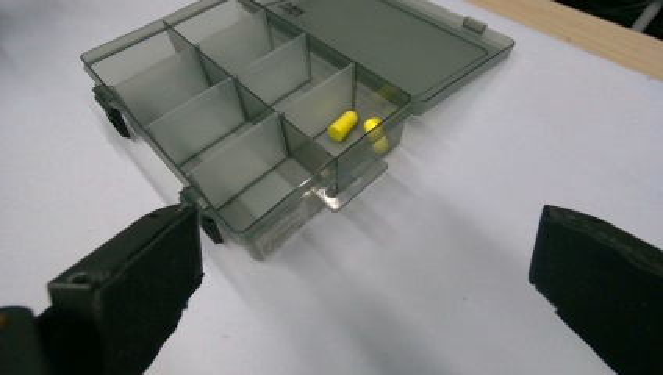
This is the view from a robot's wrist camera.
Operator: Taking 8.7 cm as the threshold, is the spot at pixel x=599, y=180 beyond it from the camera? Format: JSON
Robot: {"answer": true}
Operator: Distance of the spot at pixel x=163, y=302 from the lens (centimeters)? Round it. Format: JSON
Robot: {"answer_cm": 7}
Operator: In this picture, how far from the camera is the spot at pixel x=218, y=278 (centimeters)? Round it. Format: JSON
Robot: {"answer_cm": 19}
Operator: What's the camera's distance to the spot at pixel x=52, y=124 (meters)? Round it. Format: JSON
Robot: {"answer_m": 0.26}
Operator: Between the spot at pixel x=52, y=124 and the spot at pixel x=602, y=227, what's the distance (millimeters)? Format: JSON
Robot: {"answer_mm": 342}
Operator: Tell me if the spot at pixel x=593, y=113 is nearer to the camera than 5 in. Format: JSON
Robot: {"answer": false}
